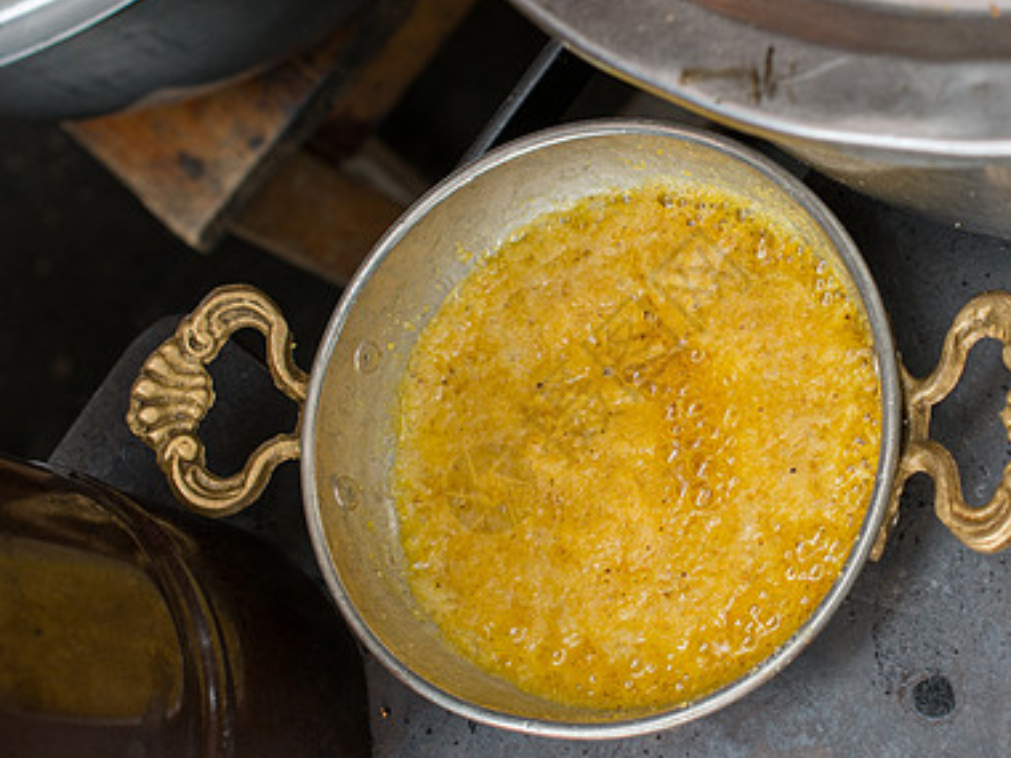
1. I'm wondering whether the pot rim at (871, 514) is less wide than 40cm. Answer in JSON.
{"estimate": true}
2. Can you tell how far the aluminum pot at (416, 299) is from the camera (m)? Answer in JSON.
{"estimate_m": 0.659}
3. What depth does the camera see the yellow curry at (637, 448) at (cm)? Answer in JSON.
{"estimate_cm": 63.0}
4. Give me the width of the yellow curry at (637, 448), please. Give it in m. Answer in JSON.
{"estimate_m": 0.151}
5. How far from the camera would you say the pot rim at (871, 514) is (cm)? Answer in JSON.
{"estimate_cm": 57.1}
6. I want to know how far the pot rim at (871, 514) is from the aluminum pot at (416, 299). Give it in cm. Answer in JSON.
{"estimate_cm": 17.6}
